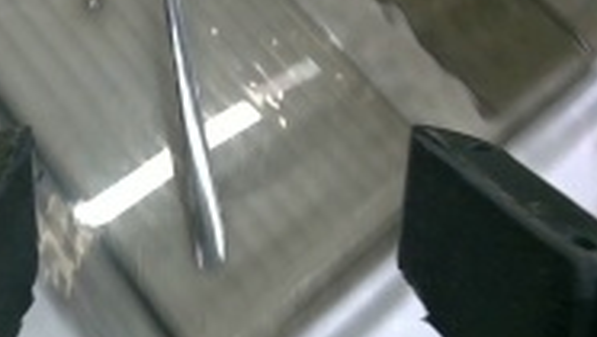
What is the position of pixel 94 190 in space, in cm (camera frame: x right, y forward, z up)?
(-6.7, 22.1, -0.8)

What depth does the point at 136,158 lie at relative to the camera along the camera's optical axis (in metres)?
0.231

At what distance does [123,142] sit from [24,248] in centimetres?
14.7

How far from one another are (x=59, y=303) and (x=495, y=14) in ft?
0.531

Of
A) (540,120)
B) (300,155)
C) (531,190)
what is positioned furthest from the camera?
(540,120)

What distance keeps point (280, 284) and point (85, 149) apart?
78mm

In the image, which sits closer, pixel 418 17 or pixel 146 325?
pixel 146 325

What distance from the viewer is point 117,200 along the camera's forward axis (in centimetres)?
22.2

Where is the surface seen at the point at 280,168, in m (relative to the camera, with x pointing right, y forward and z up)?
(-0.007, 0.251, 0.000)

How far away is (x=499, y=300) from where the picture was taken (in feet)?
0.285

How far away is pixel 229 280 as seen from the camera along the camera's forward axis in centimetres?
22.6

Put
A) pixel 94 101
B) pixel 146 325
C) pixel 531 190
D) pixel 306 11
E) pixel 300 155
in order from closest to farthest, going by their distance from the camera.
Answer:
pixel 531 190 → pixel 146 325 → pixel 94 101 → pixel 300 155 → pixel 306 11

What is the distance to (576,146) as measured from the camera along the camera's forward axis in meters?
0.311

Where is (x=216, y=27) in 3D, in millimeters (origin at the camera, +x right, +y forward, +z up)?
(-32, 267, 55)

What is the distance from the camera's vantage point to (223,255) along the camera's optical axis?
0.228 meters

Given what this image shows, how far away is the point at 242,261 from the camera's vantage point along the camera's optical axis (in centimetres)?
23.1

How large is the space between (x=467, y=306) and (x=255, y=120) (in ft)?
0.558

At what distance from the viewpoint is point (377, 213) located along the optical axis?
0.848 ft

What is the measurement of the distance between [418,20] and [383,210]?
0.223 feet

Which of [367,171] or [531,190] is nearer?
[531,190]

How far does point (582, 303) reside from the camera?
0.246 feet

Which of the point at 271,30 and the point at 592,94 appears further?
the point at 592,94
